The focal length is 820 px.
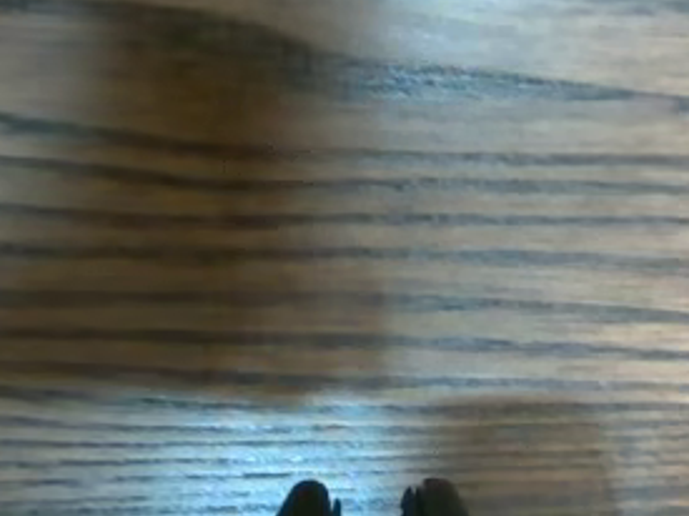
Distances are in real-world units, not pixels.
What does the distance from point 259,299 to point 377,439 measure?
2.7 centimetres

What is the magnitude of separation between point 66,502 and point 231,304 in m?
0.037

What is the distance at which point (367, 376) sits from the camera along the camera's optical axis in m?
0.113

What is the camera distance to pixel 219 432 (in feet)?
0.370

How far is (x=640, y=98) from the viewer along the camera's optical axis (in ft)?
0.346

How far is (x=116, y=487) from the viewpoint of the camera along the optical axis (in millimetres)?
114

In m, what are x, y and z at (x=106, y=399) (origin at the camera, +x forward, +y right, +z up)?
(0.110, -0.032, -0.019)

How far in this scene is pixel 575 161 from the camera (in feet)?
0.351

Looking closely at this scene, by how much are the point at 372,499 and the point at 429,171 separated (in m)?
0.048

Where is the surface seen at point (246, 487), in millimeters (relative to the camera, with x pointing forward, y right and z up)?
(115, -14, -32)

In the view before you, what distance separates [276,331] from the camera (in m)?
0.110

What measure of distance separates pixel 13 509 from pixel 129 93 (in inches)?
2.34

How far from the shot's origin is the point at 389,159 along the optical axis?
0.343ft

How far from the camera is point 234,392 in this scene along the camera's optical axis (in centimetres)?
11.1

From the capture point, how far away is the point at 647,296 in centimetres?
11.3

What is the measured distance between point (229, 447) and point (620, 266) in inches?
2.34

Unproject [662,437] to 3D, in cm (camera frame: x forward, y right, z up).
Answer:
(12.0, 4.7, -2.6)

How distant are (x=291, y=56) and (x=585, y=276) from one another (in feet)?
0.162
